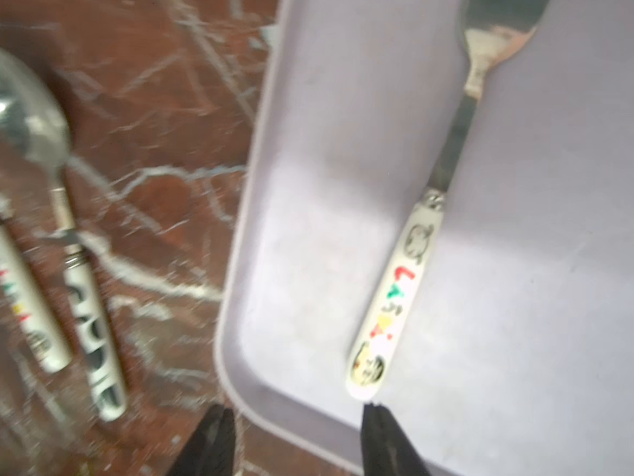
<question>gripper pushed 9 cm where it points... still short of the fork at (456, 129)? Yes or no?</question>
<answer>no</answer>
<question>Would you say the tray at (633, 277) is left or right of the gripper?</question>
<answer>right</answer>
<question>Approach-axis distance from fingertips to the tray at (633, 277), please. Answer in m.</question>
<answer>0.037 m</answer>
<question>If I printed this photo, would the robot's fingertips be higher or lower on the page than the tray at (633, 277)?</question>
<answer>lower</answer>
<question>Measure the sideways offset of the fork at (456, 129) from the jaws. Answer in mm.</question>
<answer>right by 53 mm</answer>
